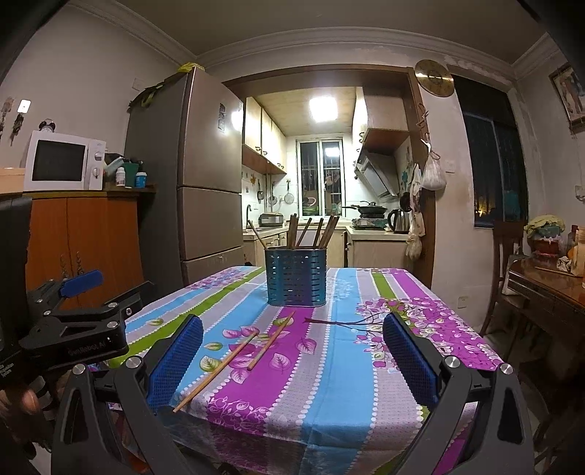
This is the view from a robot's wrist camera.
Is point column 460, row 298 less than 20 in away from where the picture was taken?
no
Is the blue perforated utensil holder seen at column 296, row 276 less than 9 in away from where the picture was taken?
no
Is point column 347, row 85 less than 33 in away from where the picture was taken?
no
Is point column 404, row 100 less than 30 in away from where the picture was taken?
no
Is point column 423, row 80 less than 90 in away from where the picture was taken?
yes
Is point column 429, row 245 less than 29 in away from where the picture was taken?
no
